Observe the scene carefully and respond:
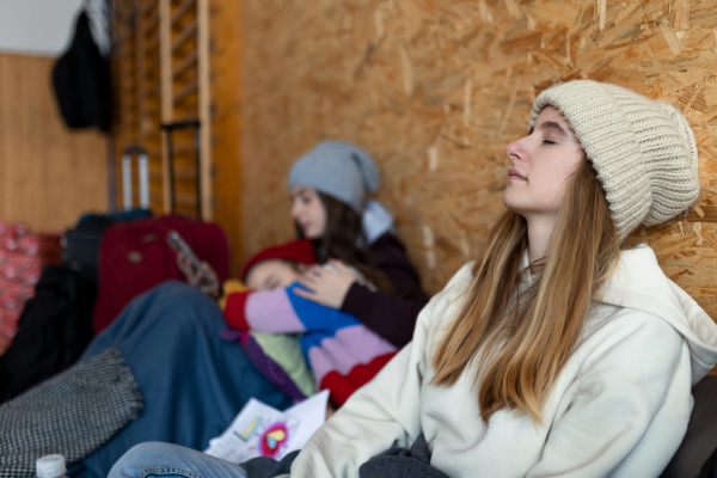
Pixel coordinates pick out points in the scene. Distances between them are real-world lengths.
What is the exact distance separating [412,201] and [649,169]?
0.97 metres

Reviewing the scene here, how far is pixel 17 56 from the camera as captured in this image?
14.4ft

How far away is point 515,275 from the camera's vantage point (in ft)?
3.45

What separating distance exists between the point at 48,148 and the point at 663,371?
16.2ft

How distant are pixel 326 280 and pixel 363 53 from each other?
89 cm

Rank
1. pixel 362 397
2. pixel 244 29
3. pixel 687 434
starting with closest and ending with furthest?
pixel 687 434 < pixel 362 397 < pixel 244 29

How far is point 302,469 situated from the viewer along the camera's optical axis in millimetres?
955

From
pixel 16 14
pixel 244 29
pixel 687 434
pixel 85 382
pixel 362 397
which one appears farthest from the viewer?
pixel 16 14

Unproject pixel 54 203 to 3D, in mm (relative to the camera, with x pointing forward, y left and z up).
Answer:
(4684, 2541, 295)

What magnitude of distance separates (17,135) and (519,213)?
183 inches

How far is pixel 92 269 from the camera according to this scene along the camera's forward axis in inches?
80.4

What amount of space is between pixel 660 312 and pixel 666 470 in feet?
0.73

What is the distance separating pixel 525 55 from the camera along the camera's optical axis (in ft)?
4.43

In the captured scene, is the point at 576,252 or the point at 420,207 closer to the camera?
the point at 576,252

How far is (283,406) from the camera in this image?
1.57 m

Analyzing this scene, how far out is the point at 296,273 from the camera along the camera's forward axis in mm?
1779

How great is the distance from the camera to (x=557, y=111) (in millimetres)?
968

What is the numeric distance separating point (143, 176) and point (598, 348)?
2403 mm

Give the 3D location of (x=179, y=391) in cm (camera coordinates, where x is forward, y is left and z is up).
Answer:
(143, 46, -39)

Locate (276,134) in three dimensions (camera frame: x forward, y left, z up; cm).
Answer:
(266, 39, 50)

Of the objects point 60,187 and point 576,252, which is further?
point 60,187

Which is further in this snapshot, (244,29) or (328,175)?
(244,29)

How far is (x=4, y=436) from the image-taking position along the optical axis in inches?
45.0
